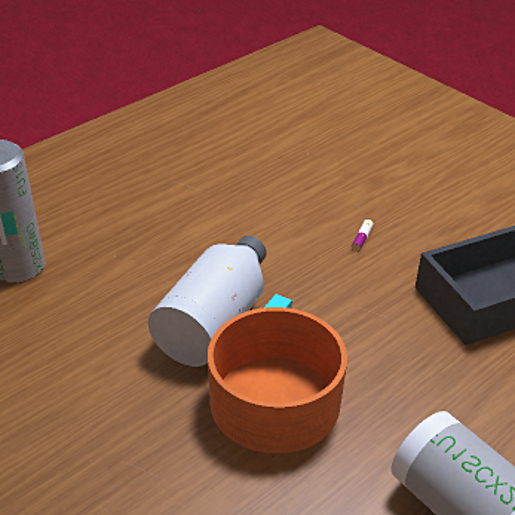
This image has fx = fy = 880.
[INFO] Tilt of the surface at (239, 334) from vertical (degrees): 1
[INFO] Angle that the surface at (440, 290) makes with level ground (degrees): 90
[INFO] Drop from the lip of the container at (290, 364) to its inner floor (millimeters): 57
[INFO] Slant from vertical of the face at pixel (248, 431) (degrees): 1
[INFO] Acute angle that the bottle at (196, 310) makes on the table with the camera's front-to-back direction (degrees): 26
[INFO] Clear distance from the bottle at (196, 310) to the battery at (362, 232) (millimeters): 103
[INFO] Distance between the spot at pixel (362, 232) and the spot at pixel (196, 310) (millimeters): 247
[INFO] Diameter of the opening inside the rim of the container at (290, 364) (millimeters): 104
